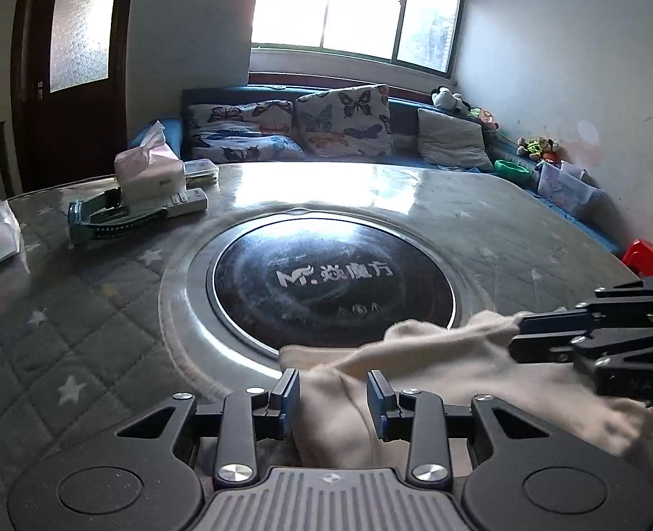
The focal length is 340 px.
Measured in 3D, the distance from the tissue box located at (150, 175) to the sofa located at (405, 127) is 216 cm.
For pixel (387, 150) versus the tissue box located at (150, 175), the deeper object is pixel (387, 150).
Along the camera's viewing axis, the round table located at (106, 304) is 23 cm out.
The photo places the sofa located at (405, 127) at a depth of 218 cm.
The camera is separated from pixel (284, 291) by 28 cm.
